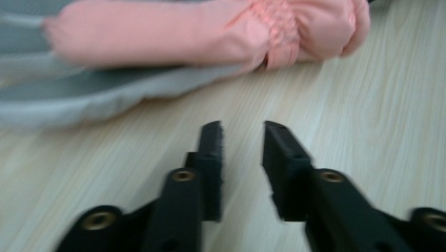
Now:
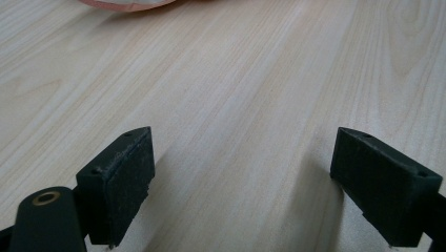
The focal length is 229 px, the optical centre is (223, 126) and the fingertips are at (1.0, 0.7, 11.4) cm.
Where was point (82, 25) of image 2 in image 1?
[17, 136]
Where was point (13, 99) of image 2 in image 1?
out of view
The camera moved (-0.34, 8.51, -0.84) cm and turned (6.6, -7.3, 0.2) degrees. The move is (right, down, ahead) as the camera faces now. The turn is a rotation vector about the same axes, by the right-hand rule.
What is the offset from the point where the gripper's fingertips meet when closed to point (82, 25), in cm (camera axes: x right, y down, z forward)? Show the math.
In image 1: (17, 136)
Lens distortion: small
Without the rotation = (17, 136) rotated by (-6.6, 7.3, -0.2) degrees = (63, 161)
Parallax in y = 161 − 25 = 136 px
Pixels from centre = 161 − 126 = 35 px
Depth = (focal length × move down − pixels from centre × move ahead) ÷ parallax = (229 × 8.51 − 35 × (-0.84)) ÷ 136 = (1948.79 − (-29.4)) ÷ 136 = 1978.19 ÷ 136 = 14.5 cm
Right of the camera = (x − centre x) × depth ÷ focal length = (82 − 223) × 14.5 ÷ 229 = -8.9 cm
Down from the camera = (y − centre y) × depth ÷ focal length = (25 − 126) × 14.5 ÷ 229 = -6.4 cm
From the fingertips = (right, down, depth) − fingertips = (-8.9, -6.4, 14.5) − (1.0, 0.7, 11.4) = (-9.9, -7.1, 3.1) cm
Between the fingers? no
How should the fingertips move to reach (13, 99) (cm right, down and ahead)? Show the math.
In image 1: out of view, so can't triangulate
Depth ≈ 12.3 cm
Right of the camera = (x − centre x) × depth ÷ focal length = (13 − 223) × 12.3 ÷ 229 = -11.3 cm
Down from the camera = (y − centre y) × depth ÷ focal length = (99 − 126) × 12.3 ÷ 229 = -1.5 cm
From the fingertips = (right, down, depth) − fingertips = (-11.3, -1.5, 12.3) − (1.0, 0.7, 11.4) = (-12.3, -2.2, 0.9) cm
Between the fingers? no
